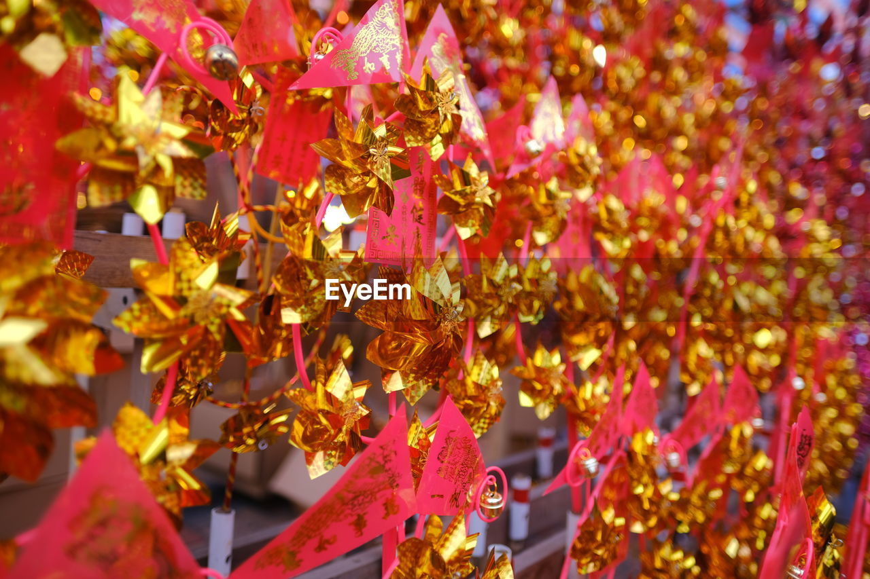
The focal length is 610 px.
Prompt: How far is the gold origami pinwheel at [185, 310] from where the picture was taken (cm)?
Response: 33 centimeters.

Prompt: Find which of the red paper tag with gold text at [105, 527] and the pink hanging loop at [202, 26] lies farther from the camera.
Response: The pink hanging loop.

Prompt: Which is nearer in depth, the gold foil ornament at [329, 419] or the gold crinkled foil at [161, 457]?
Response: The gold crinkled foil.

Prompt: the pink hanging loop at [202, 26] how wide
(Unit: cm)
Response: 3 centimeters.

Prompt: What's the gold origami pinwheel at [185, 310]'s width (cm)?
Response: 7 centimeters.

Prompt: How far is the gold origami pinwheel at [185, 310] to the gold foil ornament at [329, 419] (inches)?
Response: 6 inches.

